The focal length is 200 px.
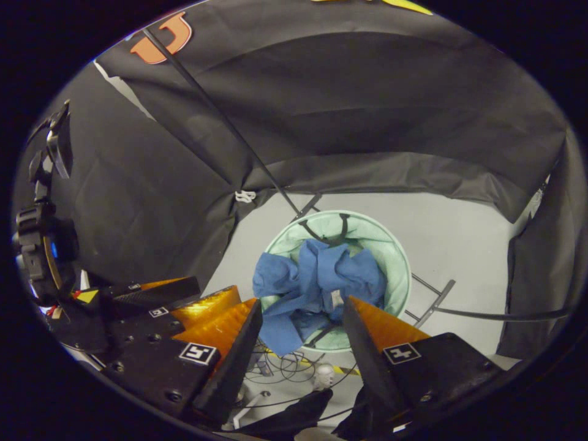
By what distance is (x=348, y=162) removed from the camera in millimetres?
767

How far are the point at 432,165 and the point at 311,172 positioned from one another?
534 mm

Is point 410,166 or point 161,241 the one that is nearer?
point 410,166

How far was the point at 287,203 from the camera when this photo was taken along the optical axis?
3.438ft

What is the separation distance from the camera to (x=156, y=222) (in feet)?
2.700

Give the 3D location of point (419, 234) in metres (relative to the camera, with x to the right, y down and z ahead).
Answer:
(0.496, 0.059, 0.664)

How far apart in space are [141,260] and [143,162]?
0.546 metres

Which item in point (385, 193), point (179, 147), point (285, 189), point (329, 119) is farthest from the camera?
point (285, 189)

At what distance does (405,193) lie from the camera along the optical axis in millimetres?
763

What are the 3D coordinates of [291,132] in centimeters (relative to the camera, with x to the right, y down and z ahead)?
(-1.0, -36.0, 64.8)

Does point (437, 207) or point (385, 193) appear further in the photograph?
point (385, 193)

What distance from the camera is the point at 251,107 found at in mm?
538

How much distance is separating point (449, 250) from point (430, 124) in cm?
53.6

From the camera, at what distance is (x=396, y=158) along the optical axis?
67.9 cm

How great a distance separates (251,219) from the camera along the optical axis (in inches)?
44.35

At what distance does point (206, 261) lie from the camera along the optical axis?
1092 millimetres

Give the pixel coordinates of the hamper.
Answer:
(395,257)

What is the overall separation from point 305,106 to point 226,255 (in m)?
0.960

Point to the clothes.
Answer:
[316,278]
